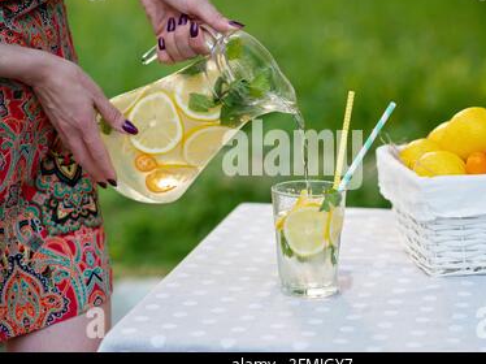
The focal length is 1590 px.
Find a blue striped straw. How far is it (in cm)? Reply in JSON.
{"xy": [367, 146], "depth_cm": 170.0}
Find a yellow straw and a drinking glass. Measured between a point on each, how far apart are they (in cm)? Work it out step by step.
Yellow straw: pixel (343, 139), depth: about 168.6 cm
Drinking glass: pixel (308, 235), depth: about 166.8 cm
Difference across the image: about 10.8 cm
Depth difference = 168.6 - 166.8 = 1.8 cm
Total distance = sqrt(difference across the image^2 + depth difference^2) = sqrt(10.8^2 + 1.8^2) = 10.9 cm
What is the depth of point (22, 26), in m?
1.761
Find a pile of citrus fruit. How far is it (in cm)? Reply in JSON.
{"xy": [482, 146], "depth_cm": 177.9}
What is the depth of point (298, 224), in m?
1.662
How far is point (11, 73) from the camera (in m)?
1.708
